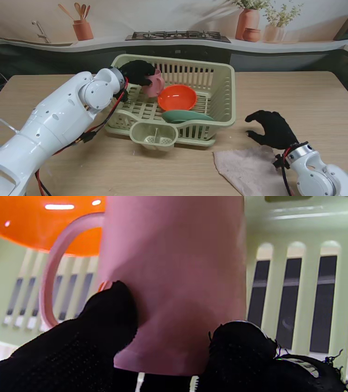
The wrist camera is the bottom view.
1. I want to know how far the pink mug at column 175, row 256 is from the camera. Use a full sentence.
Along the camera's viewing axis, the pink mug at column 175, row 256 is 112mm out.
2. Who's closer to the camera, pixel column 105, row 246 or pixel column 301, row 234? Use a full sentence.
Looking at pixel column 105, row 246 and pixel column 301, row 234, what sits nearer the lens is pixel column 105, row 246.
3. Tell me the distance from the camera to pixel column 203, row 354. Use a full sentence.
Seen from the camera, pixel column 203, row 354 lies at a depth of 111mm.
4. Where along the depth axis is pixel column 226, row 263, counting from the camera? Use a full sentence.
From where the picture was taken, pixel column 226, row 263 is about 122mm away.
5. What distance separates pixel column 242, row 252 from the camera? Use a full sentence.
Pixel column 242, row 252 is at a depth of 133mm.
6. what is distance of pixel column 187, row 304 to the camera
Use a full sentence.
The distance from the camera to pixel column 187, row 304 comes out to 110mm.
